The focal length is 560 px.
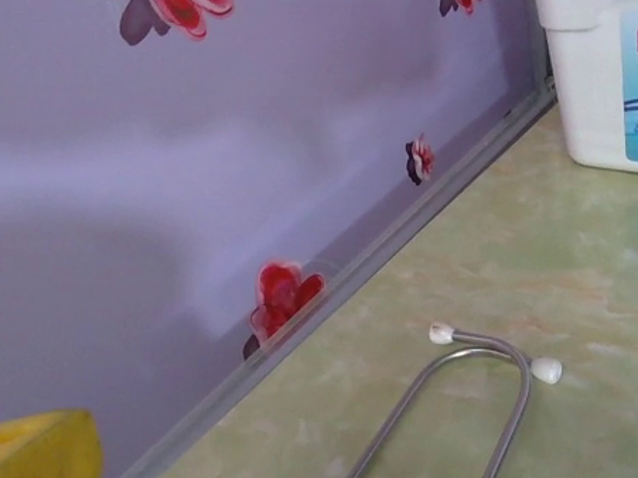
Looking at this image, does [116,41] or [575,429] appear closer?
[575,429]

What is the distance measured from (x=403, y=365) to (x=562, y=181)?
0.18 m

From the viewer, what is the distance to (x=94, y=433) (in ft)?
0.32

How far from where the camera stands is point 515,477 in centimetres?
22.0

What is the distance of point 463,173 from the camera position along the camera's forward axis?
17.76 inches

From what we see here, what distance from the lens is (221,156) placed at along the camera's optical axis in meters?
0.35

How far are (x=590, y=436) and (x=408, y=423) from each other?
8.0 cm

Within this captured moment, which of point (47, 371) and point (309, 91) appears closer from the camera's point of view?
point (47, 371)

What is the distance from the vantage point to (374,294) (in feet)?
1.12

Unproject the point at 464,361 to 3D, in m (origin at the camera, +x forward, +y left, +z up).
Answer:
(0.276, -0.074, -0.062)

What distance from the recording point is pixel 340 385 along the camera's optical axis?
0.29 meters

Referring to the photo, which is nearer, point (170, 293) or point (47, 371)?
point (47, 371)

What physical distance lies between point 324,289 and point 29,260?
0.20 metres

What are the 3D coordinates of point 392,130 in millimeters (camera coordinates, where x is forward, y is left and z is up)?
(454, -61, 89)

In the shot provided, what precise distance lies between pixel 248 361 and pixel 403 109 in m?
0.24

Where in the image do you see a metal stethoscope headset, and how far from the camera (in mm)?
(524, 389), 241 mm

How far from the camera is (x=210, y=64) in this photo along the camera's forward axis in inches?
13.18

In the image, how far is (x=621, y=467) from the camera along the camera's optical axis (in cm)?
20.9
